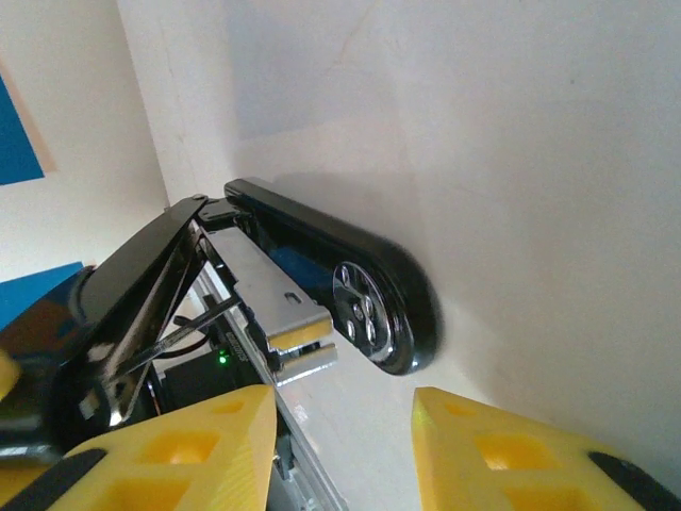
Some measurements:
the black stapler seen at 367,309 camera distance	10.4 centimeters
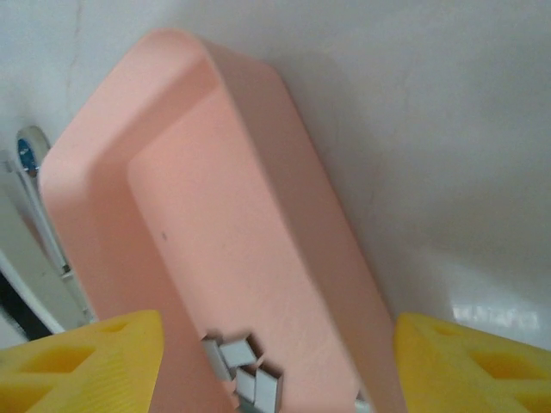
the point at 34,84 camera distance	22.4 centimeters
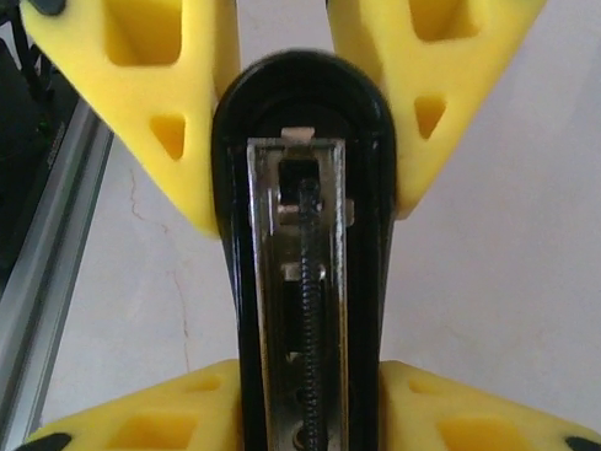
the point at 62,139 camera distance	30.7 centimeters
